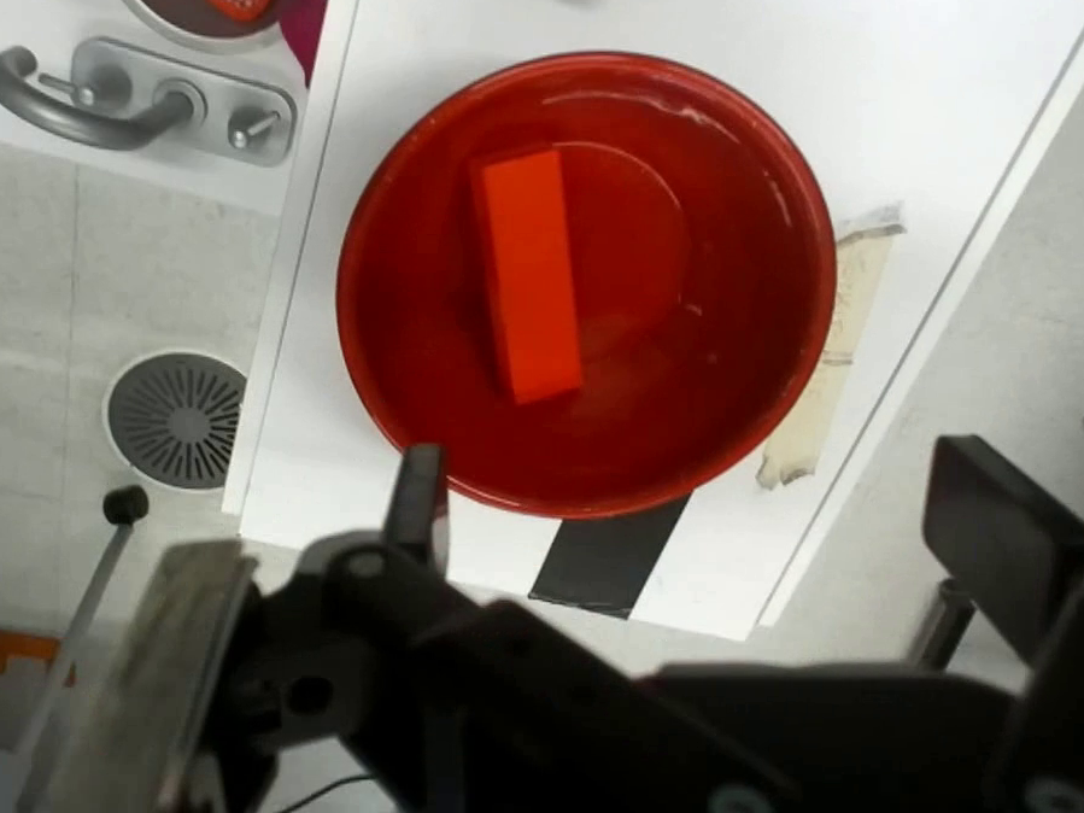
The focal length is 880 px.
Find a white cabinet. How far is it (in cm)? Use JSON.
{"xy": [920, 79], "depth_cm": 30.4}
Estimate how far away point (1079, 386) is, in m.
1.361
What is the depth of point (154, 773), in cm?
8.1
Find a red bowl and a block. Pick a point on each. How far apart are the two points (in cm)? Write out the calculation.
Red bowl: pixel (726, 427), depth ≈ 30.3 cm
Block: pixel (533, 278), depth ≈ 30.0 cm
Gap across the image ≈ 8.3 cm
Depth gap = 30.3 - 30.0 = 0.3 cm
Total distance = sqrt(gap across the image^2 + depth gap^2) = sqrt(8.3^2 + 0.3^2) = 8.3 cm
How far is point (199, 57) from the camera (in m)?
0.647
